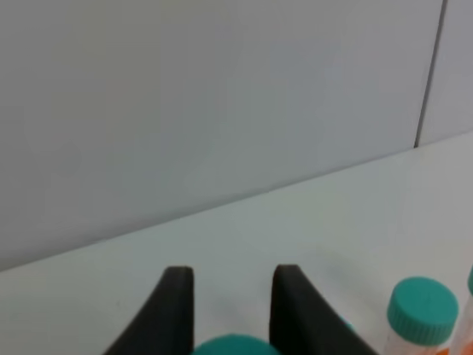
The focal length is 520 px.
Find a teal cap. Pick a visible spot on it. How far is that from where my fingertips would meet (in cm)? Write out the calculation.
Where the fingertips would meet: pixel (234, 302), depth ≈ 12.4 cm
Teal cap: pixel (423, 310), depth ≈ 18.8 cm
Ahead = object depth - fingertip depth = 18.8 - 12.4 = 6.4 cm
Right of the fingertips ≈ 7.0 cm
Down from the fingertips ≈ 1.8 cm
Straight-line distance = sqrt(ahead^2 + right^2 + down^2) = sqrt(6.4^2 + 7.0^2 + 1.8^2) = 9.7 cm
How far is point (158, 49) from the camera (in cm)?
36.5
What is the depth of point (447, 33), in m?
0.482
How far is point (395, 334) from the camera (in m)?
0.202
